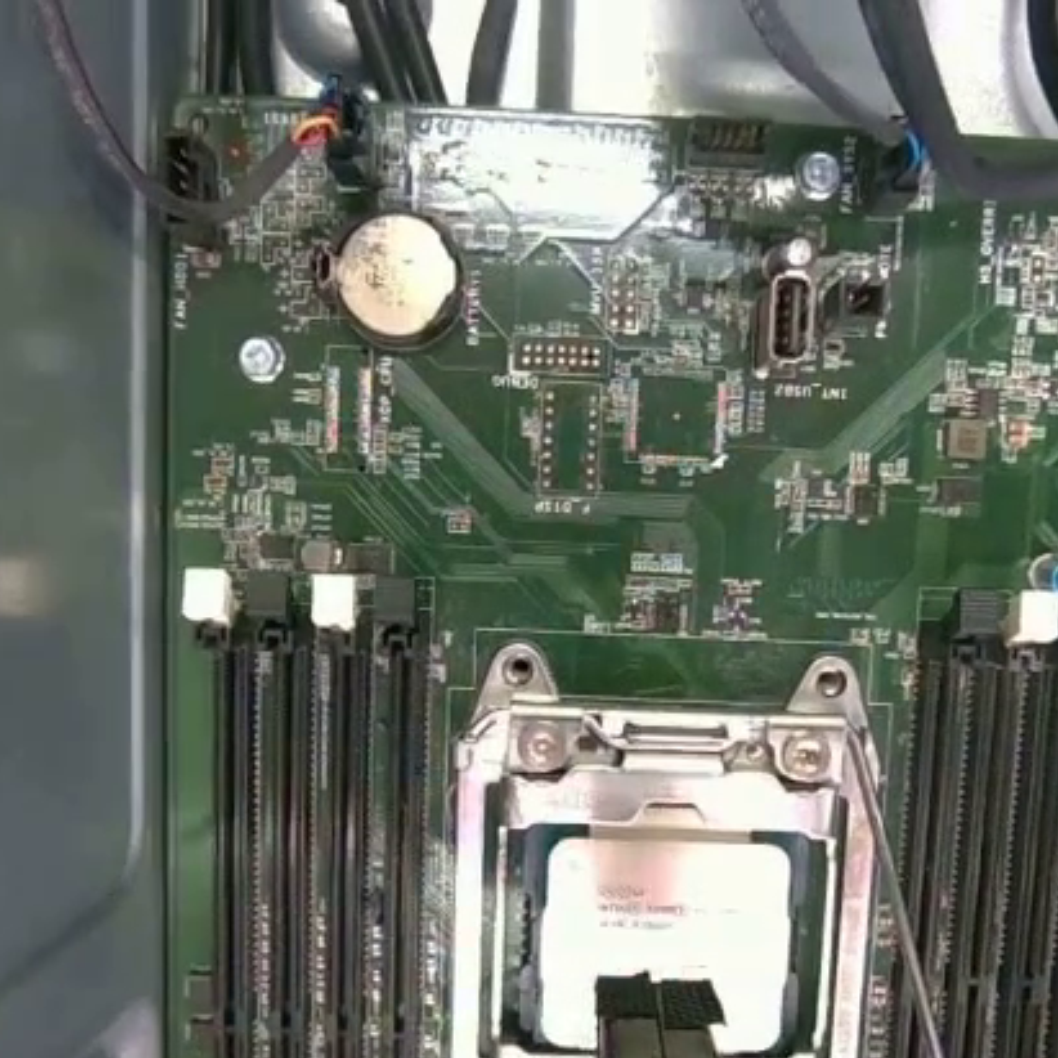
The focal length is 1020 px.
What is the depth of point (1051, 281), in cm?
18.1
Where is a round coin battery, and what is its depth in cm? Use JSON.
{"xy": [395, 276], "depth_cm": 17.2}
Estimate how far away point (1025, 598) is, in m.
0.168
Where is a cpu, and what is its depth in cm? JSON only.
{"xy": [662, 917], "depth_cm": 18.3}
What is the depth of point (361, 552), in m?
0.183
